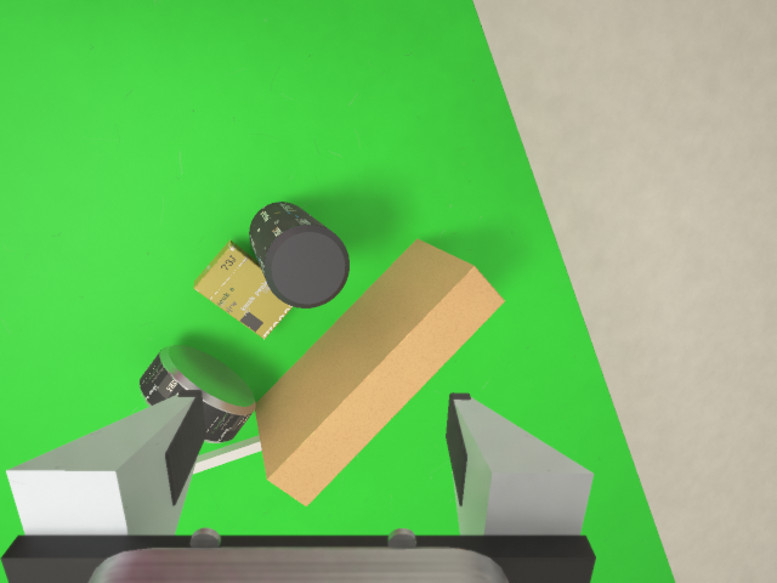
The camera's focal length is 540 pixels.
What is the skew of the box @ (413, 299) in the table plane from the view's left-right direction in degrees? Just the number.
43

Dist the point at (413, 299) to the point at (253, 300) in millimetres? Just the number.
129

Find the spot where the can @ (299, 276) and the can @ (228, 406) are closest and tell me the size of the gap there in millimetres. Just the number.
92

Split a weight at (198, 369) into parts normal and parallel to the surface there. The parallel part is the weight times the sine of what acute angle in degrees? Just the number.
90

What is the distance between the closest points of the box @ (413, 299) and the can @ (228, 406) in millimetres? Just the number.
15

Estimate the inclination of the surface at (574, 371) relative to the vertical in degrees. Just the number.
90

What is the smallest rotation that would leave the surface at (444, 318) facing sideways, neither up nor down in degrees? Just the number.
90

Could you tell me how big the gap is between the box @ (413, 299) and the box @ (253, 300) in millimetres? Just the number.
44

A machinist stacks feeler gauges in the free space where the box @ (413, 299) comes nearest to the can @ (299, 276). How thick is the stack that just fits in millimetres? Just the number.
64

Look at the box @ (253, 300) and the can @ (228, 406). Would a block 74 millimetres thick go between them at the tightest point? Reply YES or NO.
NO.

